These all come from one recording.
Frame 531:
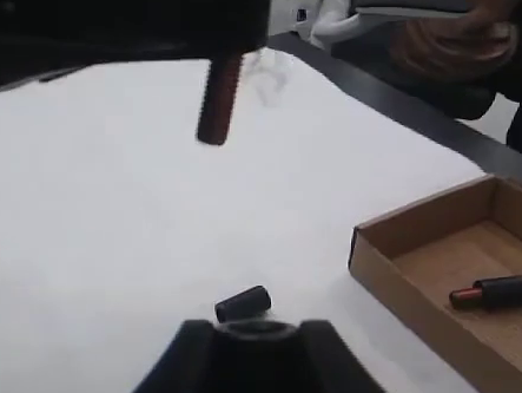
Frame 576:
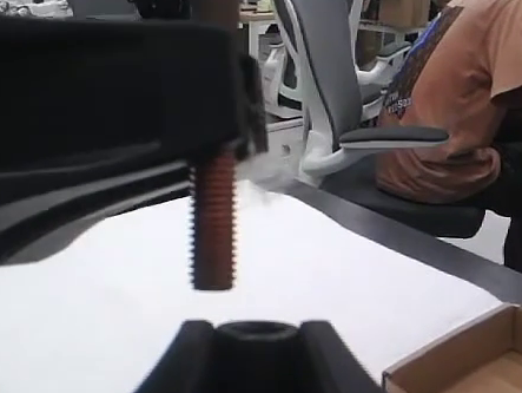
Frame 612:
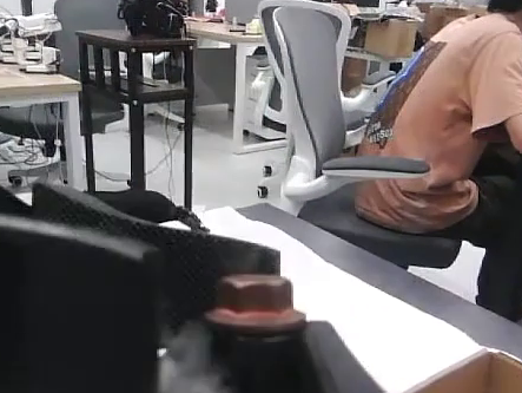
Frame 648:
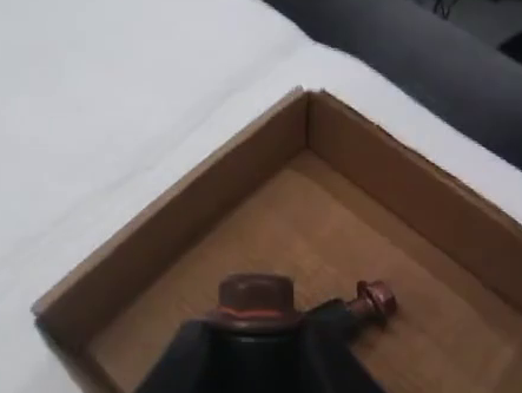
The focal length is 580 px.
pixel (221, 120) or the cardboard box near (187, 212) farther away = pixel (221, 120)
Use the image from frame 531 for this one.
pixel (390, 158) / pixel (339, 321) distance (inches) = 9.1
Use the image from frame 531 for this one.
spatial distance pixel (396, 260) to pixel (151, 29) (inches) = 13.1
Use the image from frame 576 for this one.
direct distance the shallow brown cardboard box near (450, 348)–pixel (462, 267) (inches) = 8.0
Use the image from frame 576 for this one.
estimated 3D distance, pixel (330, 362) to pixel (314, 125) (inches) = 58.7
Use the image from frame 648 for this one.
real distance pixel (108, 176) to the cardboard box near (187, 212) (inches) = 2.5
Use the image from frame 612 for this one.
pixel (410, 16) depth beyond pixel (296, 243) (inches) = 101.7
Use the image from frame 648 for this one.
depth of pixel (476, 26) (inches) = 55.2
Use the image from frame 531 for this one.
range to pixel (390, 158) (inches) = 22.5
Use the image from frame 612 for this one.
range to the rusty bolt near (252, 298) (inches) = 4.6
